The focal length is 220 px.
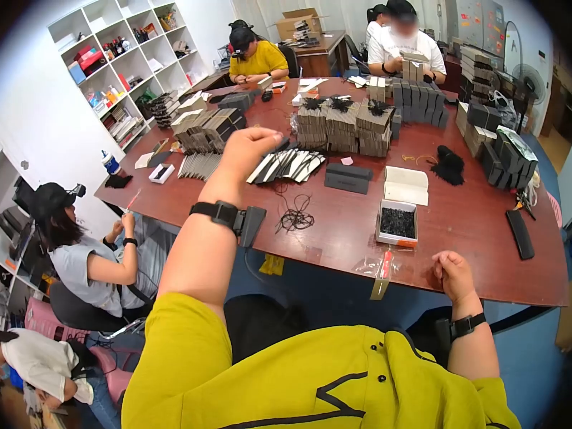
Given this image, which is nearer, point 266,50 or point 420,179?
point 420,179

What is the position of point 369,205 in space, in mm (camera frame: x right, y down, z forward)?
(228, -27, 568)

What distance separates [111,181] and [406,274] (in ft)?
4.853

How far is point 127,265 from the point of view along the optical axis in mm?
653

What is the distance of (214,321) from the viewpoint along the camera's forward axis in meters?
0.249

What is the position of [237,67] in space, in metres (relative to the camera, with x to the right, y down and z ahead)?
(-0.392, -1.261, 1.544)

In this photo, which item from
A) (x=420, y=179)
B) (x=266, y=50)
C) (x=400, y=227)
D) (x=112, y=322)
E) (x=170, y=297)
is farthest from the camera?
(x=266, y=50)

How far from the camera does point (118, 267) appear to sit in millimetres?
618

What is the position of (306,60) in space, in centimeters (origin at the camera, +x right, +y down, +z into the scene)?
(21.7, -149.7, 175.0)

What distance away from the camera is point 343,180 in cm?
61.9

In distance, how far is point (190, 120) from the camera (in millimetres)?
857

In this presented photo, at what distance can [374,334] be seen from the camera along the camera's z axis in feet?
1.059

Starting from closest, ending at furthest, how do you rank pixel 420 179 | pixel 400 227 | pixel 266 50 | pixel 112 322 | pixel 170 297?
1. pixel 170 297
2. pixel 400 227
3. pixel 420 179
4. pixel 112 322
5. pixel 266 50

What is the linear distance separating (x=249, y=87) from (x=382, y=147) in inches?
46.64

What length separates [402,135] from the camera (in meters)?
0.726

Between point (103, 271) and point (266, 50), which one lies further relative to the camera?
point (266, 50)

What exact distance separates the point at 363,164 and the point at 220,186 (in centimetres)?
48.7

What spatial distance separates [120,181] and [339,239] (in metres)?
1.190

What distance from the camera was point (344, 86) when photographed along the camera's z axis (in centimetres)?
107.2

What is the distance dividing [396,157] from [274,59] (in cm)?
131.5

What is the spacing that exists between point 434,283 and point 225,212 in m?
0.466

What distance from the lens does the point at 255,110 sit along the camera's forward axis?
43.28 inches

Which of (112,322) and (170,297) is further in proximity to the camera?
(112,322)
